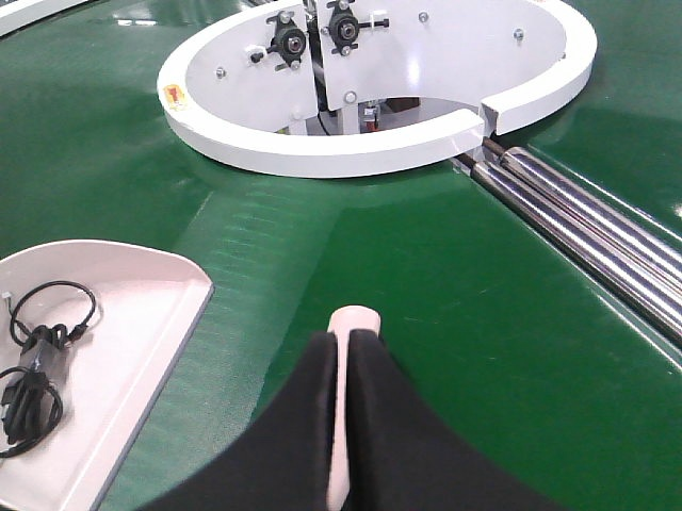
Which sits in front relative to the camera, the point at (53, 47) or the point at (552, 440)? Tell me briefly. It looks like the point at (552, 440) is nearer.
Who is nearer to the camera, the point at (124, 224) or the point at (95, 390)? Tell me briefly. The point at (95, 390).
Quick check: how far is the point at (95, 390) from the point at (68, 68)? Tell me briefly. 726 mm or so.
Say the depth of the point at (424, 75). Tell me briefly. That's 1081 mm.
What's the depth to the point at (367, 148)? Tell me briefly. 582 mm.
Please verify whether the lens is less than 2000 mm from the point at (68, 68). Yes.
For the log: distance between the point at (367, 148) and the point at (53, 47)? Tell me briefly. I'd say 785 mm.
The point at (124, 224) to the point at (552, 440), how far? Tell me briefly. 469 mm
